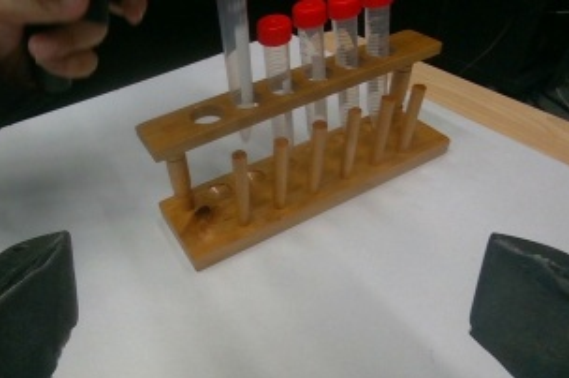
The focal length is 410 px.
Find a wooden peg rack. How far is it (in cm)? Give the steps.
Pixel: (227, 212)
Endpoints: (172, 195), (420, 106)
Size in pixels = sqrt((420 - 172)^2 + (195 - 106)^2) = 263 px
Actual size: about 19.6 cm
Depth = focal length * actual size / size in pixels = 410 * 19.6 / 263 = 30.6 cm
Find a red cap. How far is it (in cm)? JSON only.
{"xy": [274, 25], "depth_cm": 24.3}
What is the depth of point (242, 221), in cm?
28.7
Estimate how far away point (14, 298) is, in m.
0.066
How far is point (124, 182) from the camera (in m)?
0.362
